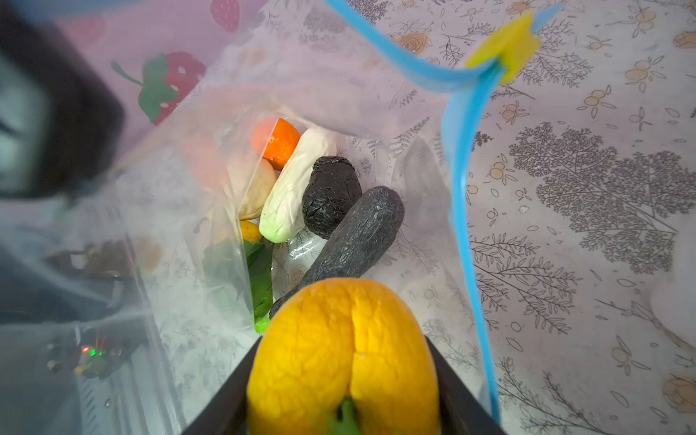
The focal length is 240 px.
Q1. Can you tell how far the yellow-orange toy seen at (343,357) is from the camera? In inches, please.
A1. 2.5 in

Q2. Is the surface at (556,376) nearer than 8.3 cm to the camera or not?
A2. no

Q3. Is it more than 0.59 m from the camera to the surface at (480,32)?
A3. no

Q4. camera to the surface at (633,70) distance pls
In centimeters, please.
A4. 20.8 cm

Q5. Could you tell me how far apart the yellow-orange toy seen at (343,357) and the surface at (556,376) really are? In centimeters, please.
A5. 18.6 cm

